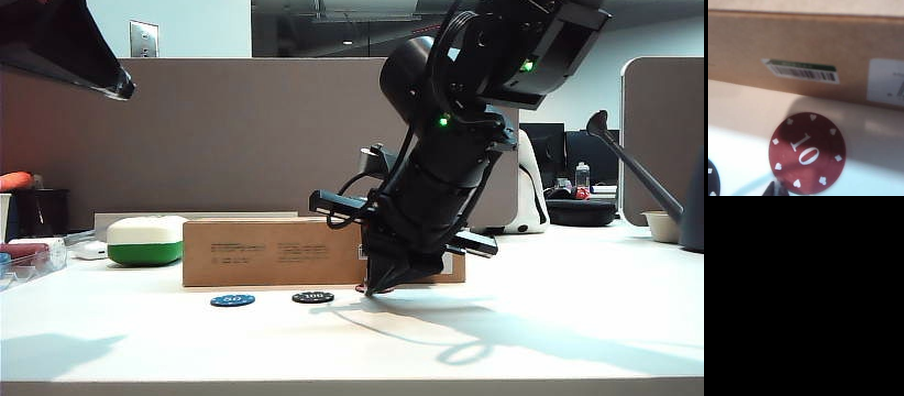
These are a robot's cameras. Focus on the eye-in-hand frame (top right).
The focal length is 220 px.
Up or down from the gripper's aim in the wrist cam: how far to the box at (x=738, y=51)? Round it.
Answer: Go 6 cm up.
In this image, is the red chip at (x=807, y=153) less than 3 cm from the tips of the fingers?
Answer: yes
Is the box at (x=738, y=51) right of the gripper or left of it?
Answer: I'd say left.
How much more must the gripper move forward for its fingers to be level with the box at (x=738, y=51)? Round it.
Answer: 1 cm more.
